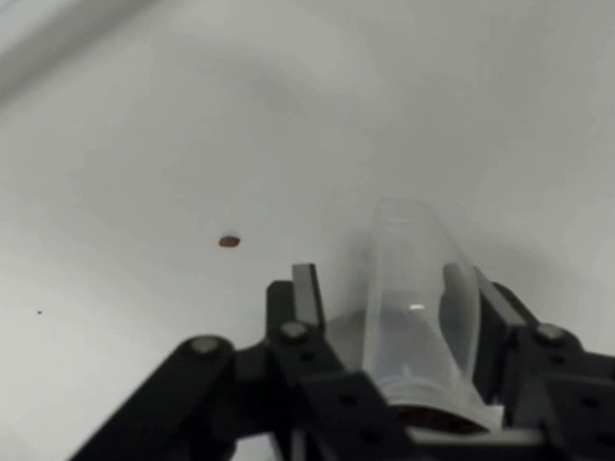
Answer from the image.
Prompt: Estimate the camera's range to the point at [33, 374]. (Unit: cm)
Response: Roughly 25.9 cm.

Prompt: Estimate the camera's range to the point at [445, 167]. (Unit: cm)
Response: Roughly 23.0 cm.

Prompt: Estimate the camera's range to the point at [595, 323]. (Unit: cm)
Response: Roughly 24.5 cm.

Prompt: Estimate the camera's range to the point at [414, 369]. (Unit: cm)
Response: Roughly 17.6 cm.

Prompt: Estimate the camera's range to the point at [507, 117]. (Unit: cm)
Response: Roughly 22.4 cm.

Prompt: Estimate the camera's range to the point at [591, 150]. (Unit: cm)
Response: Roughly 22.6 cm.

Prompt: If I'm looking through this camera, how far away is the point at [576, 74] in cm?
Response: Maybe 21.9 cm.

Prompt: What's the as-the-crow-flies distance from the point at [591, 150] to the point at [595, 323] in cm?
Response: My estimate is 7.2 cm.

